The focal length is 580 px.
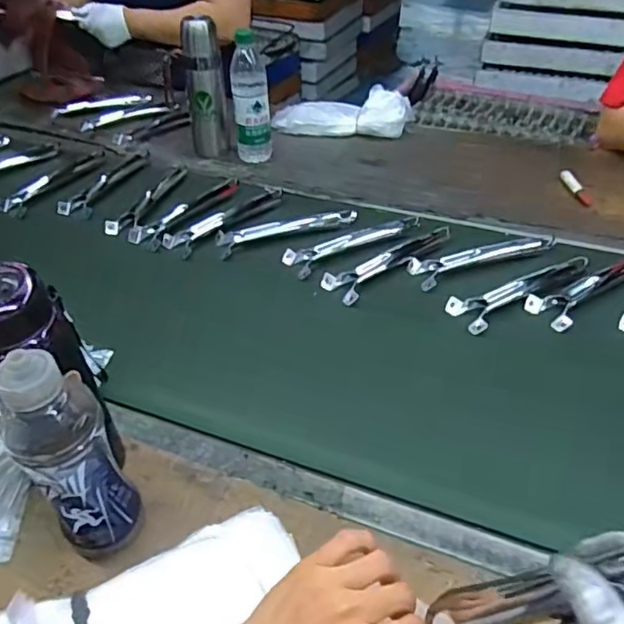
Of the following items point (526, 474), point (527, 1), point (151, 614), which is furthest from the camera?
point (527, 1)

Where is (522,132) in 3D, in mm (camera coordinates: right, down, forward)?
(520, -444, 1440)

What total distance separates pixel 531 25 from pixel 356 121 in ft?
5.080

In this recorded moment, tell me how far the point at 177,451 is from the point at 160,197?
19.75 inches

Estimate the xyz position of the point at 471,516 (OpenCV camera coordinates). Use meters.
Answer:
(0.204, 0.261, 0.745)

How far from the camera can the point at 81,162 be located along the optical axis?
3.545ft

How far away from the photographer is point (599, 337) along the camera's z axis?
2.327 feet

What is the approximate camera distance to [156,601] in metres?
0.453

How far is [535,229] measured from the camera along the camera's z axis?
87.8cm

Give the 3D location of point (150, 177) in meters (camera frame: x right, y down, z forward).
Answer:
(-0.281, -0.232, 1.009)

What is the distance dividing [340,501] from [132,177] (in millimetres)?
704

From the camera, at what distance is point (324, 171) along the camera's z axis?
41.29 inches

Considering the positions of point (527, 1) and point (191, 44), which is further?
point (527, 1)

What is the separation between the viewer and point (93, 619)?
1.488ft

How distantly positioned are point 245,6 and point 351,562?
126.7cm

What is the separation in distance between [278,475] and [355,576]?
0.213 metres

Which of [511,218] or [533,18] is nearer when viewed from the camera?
[511,218]

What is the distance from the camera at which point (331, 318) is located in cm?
78.0

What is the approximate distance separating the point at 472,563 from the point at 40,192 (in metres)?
0.864

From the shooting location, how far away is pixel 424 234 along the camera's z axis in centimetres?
85.3

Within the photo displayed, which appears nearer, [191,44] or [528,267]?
[528,267]

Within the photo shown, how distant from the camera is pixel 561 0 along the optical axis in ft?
7.159

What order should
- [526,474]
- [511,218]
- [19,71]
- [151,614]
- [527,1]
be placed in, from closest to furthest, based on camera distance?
[151,614] < [526,474] < [511,218] < [19,71] < [527,1]
